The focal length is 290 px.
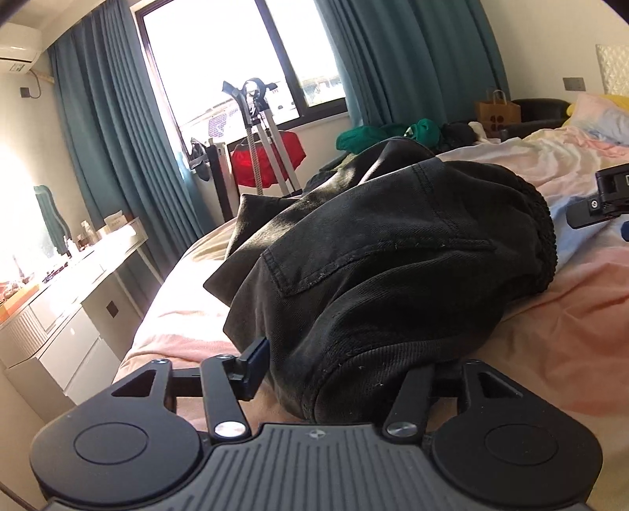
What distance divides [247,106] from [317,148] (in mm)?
720

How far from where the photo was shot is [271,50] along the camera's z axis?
153.2cm

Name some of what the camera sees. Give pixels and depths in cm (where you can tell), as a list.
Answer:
- metal stand (262, 131): 120.4 cm
- pastel bedspread (569, 334)
- white desk (66, 291): 87.3 cm

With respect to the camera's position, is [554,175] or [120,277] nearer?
[554,175]

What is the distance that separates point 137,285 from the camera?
1795 mm

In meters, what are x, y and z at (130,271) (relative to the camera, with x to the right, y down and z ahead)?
(-1.304, -0.022, 1.742)

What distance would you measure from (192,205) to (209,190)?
16.2 cm

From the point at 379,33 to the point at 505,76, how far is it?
3.377ft

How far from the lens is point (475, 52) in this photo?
4.664 feet

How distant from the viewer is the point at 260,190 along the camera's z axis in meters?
1.210

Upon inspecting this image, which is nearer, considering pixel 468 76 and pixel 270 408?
pixel 270 408

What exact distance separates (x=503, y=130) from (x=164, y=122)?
190.3 cm

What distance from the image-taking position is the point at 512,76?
4.703 ft

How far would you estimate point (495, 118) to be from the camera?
1.414 metres

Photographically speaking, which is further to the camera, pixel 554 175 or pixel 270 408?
pixel 554 175

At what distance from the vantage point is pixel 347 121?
5.556 ft

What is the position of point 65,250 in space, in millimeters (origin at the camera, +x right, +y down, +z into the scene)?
(-1424, -138, 1195)

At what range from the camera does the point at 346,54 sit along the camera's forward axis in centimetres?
138.1
